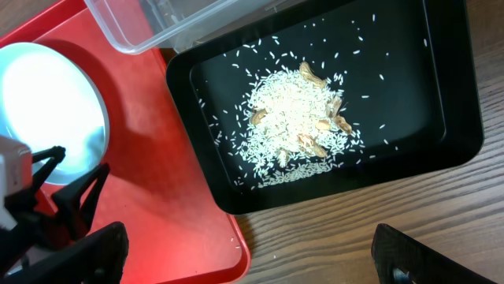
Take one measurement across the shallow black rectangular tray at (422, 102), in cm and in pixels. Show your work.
True size ≈ 27.3 cm
Edges: (185, 128), (472, 62)
Apparent size = √((472 - 185)² + (128 - 62)²) = 294 px
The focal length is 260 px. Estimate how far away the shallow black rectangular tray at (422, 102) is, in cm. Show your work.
Depth = focal length · true size / apparent size = 260 · 27.3 / 294 = 24.1 cm
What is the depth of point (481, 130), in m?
0.229
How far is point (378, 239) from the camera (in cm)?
9.2
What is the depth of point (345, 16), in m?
0.250
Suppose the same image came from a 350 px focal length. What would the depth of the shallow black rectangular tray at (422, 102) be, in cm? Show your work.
Depth = focal length · true size / apparent size = 350 · 27.3 / 294 = 32.5 cm
